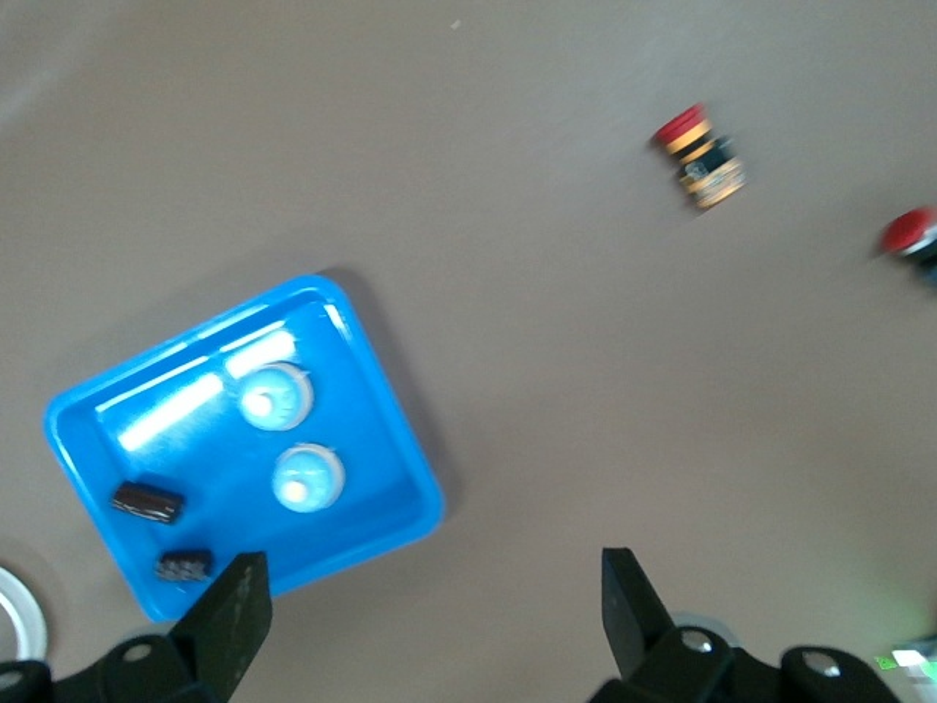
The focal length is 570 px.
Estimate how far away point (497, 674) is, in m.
0.577
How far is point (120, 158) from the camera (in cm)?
52.5
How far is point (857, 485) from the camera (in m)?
0.516
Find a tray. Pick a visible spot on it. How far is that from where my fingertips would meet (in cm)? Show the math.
Where the fingertips would meet: pixel (434, 560), depth: about 16.4 cm
Tray: pixel (396, 425), depth: about 51.1 cm
Ahead = object depth - fingertip depth = 51.1 - 16.4 = 34.7 cm
Right of the fingertips: about -5.7 cm
Down from the fingertips: about 0.5 cm
Total distance = sqrt(ahead^2 + right^2 + down^2) = sqrt(34.7^2 + (-5.7)^2 + 0.5^2) = 35.2 cm
